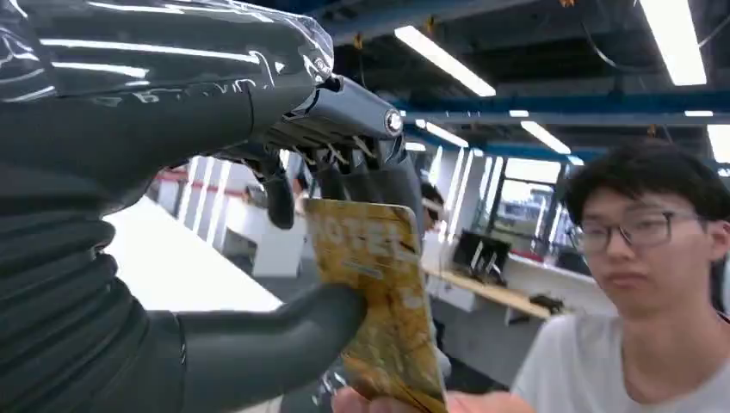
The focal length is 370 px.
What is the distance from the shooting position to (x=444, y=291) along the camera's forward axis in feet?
9.027

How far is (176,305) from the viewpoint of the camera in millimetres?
448

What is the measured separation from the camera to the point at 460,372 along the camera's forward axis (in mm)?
2844
